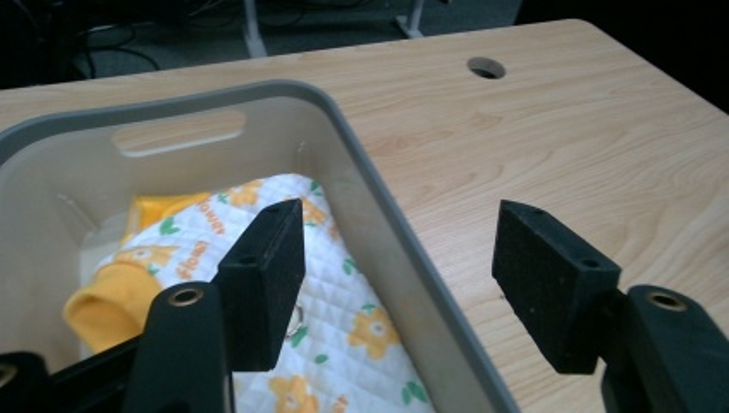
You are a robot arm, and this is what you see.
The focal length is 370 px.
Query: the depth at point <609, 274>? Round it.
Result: 7 cm
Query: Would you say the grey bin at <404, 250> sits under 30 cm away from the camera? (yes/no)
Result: Yes
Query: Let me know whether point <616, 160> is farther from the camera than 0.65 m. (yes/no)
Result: No
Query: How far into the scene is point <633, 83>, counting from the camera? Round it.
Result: 48 cm
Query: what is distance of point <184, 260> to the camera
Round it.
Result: 20 cm
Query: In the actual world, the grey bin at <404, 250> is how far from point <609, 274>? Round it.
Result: 13 cm
